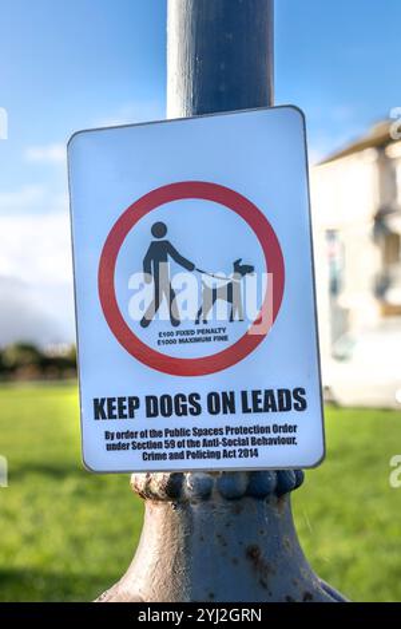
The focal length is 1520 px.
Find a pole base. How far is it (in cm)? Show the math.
Location: (218, 541)
Edges: (141, 538), (298, 544)
Size in pixels = sqrt((298 - 141)^2 + (544 - 538)^2) = 157 px
Actual size: about 14.0 cm
Depth = focal length * actual size / size in pixels = 1520 * 14.0 / 157 = 135.5 cm
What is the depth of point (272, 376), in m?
1.221
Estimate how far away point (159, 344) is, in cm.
123.2
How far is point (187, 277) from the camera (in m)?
1.225
